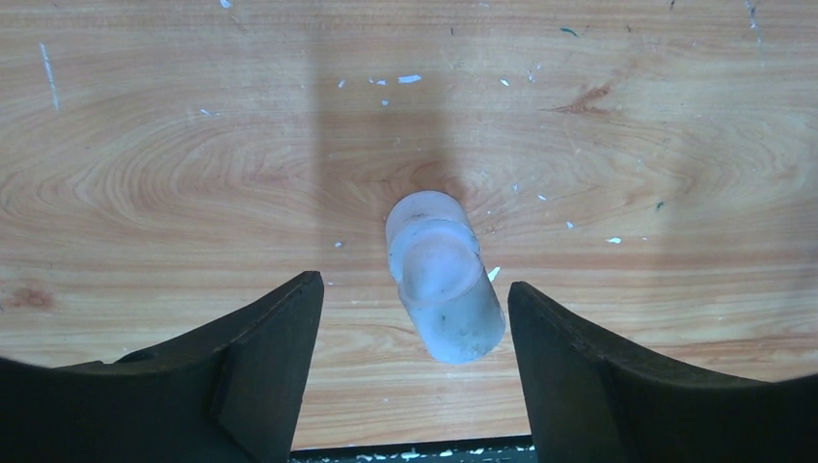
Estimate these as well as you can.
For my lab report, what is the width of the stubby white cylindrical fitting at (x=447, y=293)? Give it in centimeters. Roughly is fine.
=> 3 centimeters
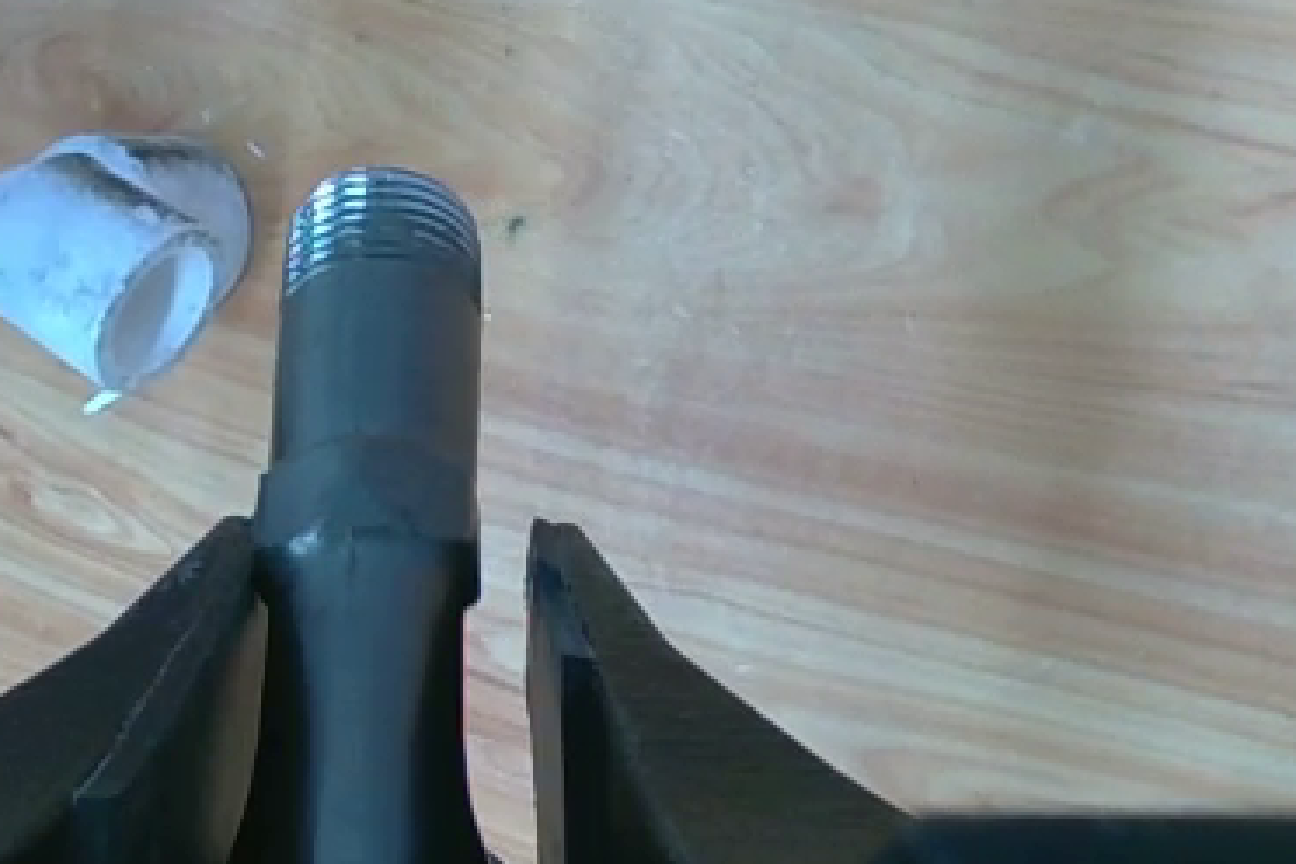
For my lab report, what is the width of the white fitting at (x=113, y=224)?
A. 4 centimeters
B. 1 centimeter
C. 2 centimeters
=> A. 4 centimeters
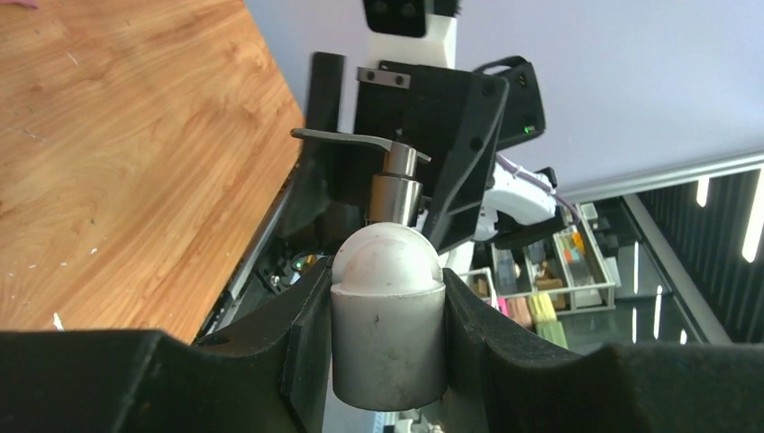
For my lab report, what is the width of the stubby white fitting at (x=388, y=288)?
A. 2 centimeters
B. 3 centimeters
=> B. 3 centimeters
